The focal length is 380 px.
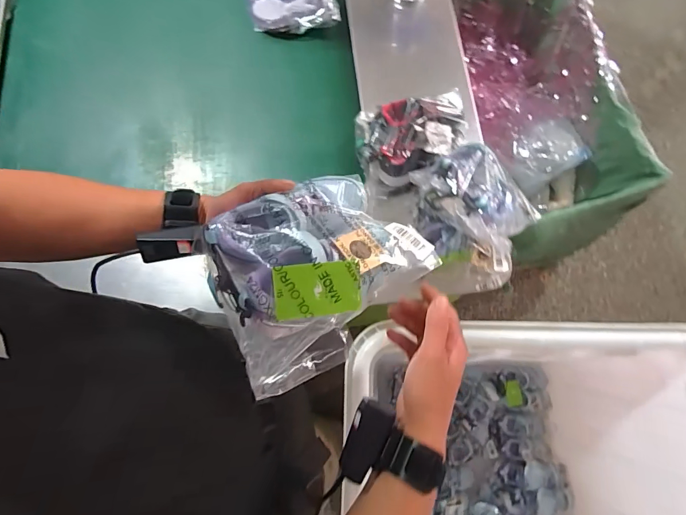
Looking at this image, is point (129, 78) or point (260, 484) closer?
point (260, 484)

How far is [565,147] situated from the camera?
1.044 metres

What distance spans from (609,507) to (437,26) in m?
1.343

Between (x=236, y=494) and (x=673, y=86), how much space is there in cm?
235.8

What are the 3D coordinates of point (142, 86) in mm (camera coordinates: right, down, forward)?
(-541, -468, 1097)

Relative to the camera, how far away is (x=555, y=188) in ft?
3.886

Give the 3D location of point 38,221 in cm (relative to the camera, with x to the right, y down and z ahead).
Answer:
(-30.6, -3.7, 41.5)

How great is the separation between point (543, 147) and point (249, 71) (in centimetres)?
84.9

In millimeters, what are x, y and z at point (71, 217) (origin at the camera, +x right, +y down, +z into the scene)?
(-283, -42, 427)

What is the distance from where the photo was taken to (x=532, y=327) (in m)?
0.738

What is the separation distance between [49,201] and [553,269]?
4.915 feet

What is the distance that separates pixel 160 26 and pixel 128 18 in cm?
8.5

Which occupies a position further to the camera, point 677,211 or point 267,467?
point 677,211

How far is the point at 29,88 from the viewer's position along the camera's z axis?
1003 mm

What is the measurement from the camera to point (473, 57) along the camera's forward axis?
119.2 cm

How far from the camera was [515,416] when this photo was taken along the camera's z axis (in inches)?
49.34

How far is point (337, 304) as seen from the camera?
35.4 centimetres

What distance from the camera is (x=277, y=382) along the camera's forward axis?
1.168 feet

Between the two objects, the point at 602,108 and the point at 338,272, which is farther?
the point at 602,108

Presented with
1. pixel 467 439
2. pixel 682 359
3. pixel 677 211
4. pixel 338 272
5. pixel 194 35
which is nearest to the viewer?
pixel 338 272

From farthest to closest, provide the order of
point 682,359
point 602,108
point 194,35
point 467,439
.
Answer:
1. point 467,439
2. point 194,35
3. point 602,108
4. point 682,359

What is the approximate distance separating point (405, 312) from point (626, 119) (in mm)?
879

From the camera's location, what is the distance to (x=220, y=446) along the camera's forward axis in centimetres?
32.3
